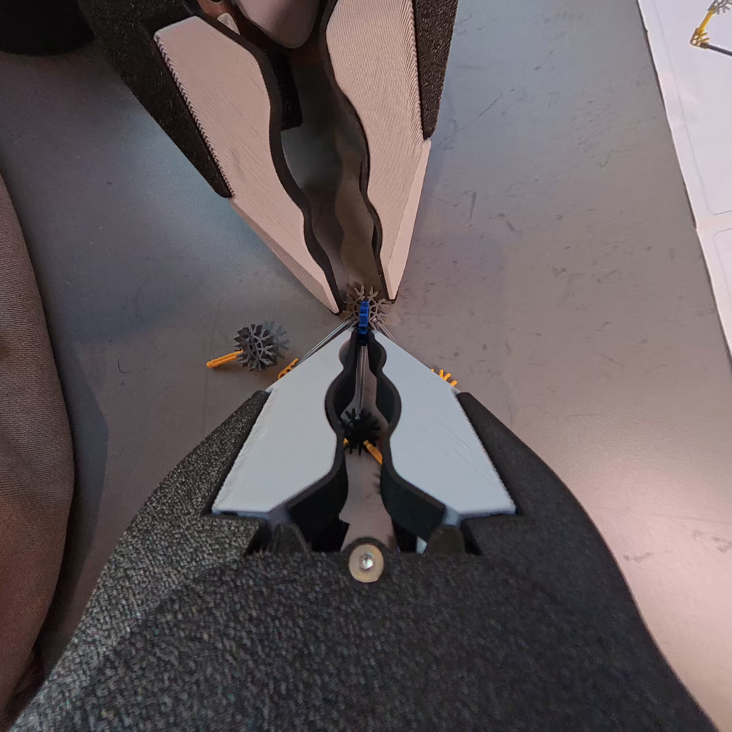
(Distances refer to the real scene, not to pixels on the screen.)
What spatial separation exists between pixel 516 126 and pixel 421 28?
9.0 cm

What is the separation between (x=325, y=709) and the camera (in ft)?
0.124

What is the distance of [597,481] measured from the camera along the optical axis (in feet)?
0.477

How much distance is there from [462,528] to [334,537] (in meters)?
0.114

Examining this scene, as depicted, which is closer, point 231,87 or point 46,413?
point 231,87

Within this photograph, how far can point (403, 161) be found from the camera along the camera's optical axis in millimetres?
104

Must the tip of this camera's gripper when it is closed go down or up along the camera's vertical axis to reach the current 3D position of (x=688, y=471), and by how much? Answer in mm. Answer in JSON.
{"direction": "down", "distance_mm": 63}

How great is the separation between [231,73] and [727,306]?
21.8 cm

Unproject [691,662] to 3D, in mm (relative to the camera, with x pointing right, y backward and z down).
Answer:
(150, -142, 136)

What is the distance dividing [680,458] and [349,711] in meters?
0.181

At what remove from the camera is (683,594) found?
0.142m

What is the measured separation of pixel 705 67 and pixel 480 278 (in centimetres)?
13.7

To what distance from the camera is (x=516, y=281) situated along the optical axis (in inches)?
5.85

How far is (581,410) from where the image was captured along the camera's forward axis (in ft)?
0.479

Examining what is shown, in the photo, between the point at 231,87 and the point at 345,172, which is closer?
the point at 231,87

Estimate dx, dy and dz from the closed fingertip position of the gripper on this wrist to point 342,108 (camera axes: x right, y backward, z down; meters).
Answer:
(-0.012, -0.002, -0.116)

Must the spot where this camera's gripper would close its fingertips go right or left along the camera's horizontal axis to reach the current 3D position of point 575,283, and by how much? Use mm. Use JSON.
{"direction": "right", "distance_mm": 100}

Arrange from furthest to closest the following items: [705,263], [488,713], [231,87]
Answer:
[705,263]
[231,87]
[488,713]

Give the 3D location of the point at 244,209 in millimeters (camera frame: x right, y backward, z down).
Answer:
(-44, -110, -56)

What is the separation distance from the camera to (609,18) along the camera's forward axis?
0.473 feet

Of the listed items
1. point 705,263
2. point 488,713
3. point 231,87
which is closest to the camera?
point 488,713

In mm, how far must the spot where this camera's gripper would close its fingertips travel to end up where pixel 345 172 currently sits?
84

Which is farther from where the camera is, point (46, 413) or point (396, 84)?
point (46, 413)

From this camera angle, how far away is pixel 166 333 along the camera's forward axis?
16.3cm

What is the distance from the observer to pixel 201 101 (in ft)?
0.296

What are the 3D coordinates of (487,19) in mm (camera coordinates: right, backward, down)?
(59, -149, -168)

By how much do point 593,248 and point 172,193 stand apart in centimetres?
21.4
